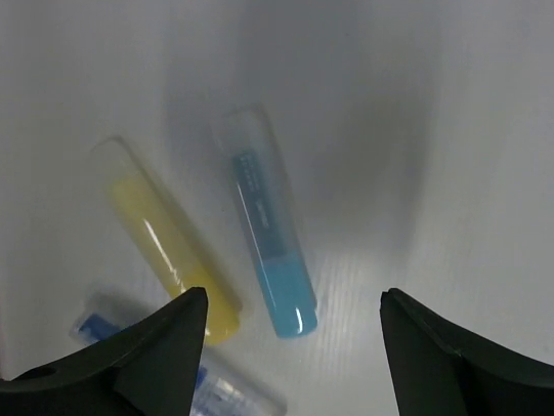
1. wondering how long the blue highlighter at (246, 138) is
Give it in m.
0.121 m.
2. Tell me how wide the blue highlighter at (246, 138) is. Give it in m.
0.025 m.
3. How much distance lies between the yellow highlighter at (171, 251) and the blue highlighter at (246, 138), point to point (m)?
0.072 m.
